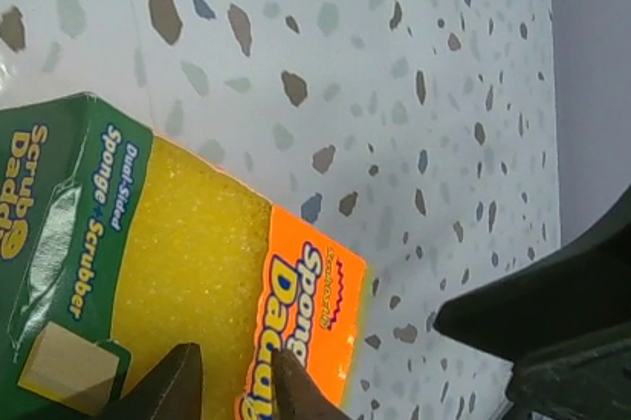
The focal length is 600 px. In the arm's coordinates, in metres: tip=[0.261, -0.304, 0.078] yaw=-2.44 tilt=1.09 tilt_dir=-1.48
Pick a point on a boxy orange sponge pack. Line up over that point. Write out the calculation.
Boxy orange sponge pack: pixel (75, 248)
Spot straight below the gripper: (223, 356)
Error right in the picture ≈ -0.043 m
Error up in the picture ≈ 0.028 m
Picture right, in the arm's axes = (cos(yaw), sin(yaw)) = (cos(-2.44), sin(-2.44)) = (-0.764, -0.645)
Picture up, in the arm's axes = (-sin(yaw), cos(yaw)) = (0.645, -0.764)
Move = error right · picture right + error up · picture up = -0.043 · (-0.764, -0.645) + 0.028 · (0.645, -0.764) = (0.051, 0.006) m
Target = tip + move = (0.261, -0.304) + (0.051, 0.006) = (0.312, -0.298) m
Length of the move = √(0.051² + 0.006²) = 0.051 m
Lined up to begin with (within 0.02 m)? 0.051 ≥ 0.02, so no
